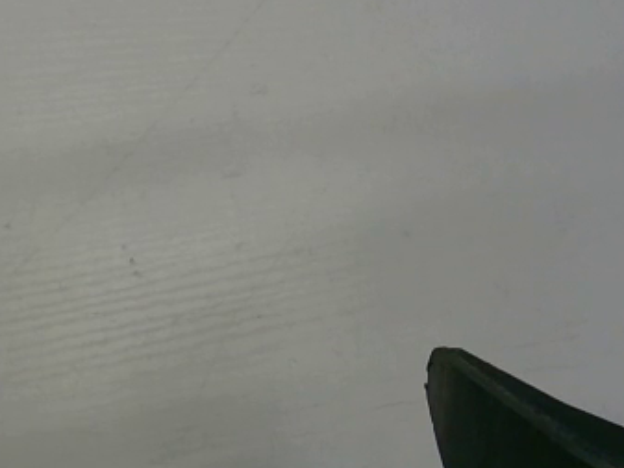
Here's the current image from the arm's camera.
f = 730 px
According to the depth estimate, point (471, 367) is 13.2 cm from the camera.
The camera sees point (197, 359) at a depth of 24.2 cm.
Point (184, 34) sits 27.1 cm from the camera.
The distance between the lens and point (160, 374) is 23.8 cm.
